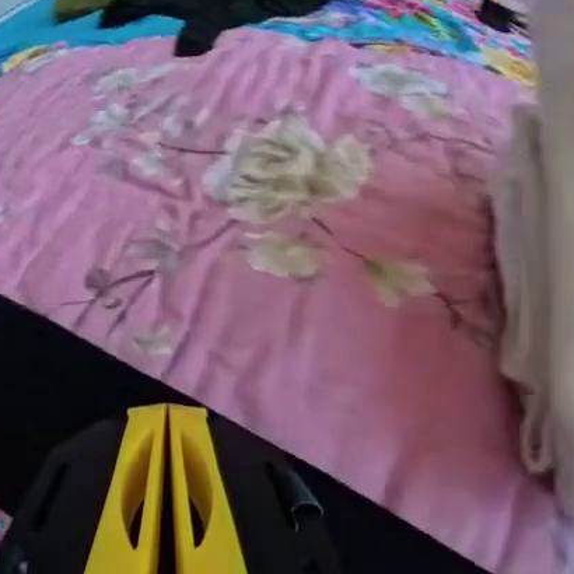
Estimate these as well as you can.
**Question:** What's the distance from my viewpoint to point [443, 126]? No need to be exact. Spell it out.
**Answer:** four hundred nine millimetres

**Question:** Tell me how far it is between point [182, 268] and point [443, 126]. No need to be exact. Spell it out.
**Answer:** three hundred fifteen millimetres

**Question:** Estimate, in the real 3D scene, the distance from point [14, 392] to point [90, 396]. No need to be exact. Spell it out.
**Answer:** sixty-four millimetres

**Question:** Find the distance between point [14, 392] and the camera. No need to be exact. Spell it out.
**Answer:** two hundred twenty-seven millimetres

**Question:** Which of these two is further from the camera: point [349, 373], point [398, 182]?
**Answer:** point [398, 182]

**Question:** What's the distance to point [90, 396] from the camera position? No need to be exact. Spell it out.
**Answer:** two hundred thirty millimetres

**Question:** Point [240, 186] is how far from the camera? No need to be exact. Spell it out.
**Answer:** three hundred sixty-three millimetres

